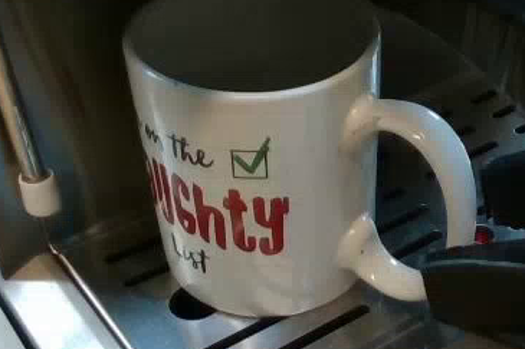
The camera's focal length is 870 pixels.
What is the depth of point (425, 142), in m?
0.263
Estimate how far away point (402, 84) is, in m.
0.411
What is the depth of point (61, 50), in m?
0.292
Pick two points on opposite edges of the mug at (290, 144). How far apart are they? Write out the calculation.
Actual span ≈ 9.8 cm
Edges: (148, 172), (438, 116)
Apparent span = sqrt((438 - 148)^2 + (172 - 116)^2) = 295 px
